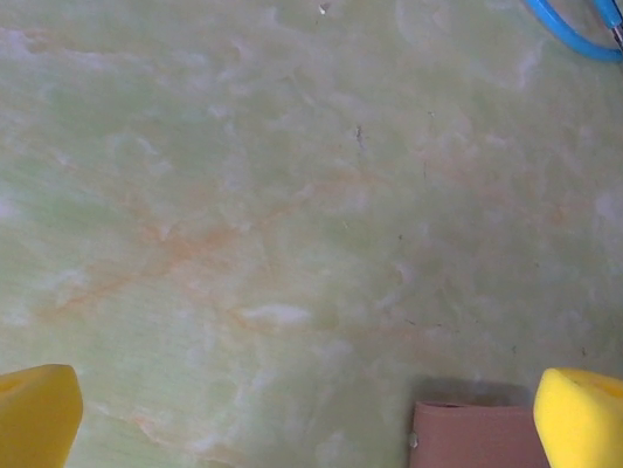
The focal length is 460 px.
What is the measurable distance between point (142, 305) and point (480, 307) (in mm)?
164

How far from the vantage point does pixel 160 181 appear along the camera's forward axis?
0.582 feet

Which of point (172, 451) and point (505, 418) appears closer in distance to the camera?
point (172, 451)

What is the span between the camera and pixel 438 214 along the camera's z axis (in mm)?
231

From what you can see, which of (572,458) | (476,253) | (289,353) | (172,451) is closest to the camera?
(572,458)

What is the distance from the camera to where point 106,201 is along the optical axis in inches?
6.65

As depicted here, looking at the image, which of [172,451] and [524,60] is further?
[524,60]

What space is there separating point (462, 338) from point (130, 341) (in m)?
0.155

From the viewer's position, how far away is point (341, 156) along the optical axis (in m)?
0.211

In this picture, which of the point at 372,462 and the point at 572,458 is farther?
the point at 372,462

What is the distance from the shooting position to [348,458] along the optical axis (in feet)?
0.663

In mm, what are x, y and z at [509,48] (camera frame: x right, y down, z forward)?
(113, -106, 259)

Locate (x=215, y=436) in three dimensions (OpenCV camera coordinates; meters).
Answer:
(-0.037, 0.079, 0.180)

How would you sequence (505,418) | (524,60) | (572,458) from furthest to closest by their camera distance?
(524,60) → (505,418) → (572,458)

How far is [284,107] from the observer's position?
0.201 metres

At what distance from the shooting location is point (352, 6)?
0.717ft

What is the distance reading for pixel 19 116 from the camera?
0.520ft

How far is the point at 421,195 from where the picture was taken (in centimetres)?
22.7

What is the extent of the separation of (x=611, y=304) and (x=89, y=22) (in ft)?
1.022

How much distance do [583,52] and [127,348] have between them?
0.299 meters

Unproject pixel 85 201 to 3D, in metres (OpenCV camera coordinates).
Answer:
(-0.083, -0.012, 0.166)

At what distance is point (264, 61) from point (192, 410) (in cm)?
14.7

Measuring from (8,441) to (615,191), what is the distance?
326 millimetres
